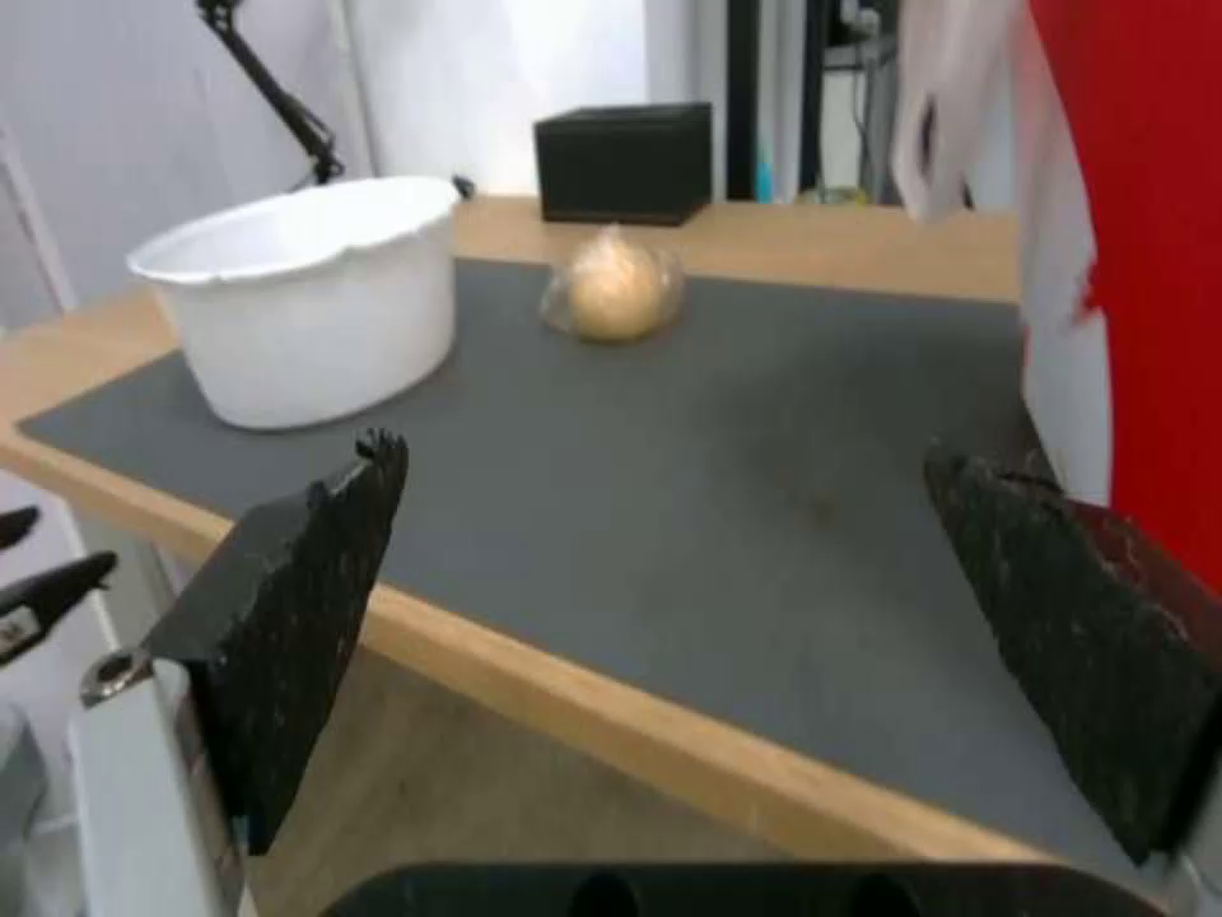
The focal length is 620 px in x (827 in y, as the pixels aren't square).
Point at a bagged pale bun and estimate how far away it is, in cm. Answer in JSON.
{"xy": [616, 288], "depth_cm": 48.7}
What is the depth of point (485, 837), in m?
1.110
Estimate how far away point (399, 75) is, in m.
1.010
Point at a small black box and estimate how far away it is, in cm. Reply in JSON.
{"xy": [625, 158], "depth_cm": 74.4}
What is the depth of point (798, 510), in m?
0.338
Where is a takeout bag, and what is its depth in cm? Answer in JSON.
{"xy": [1134, 254], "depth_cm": 17.1}
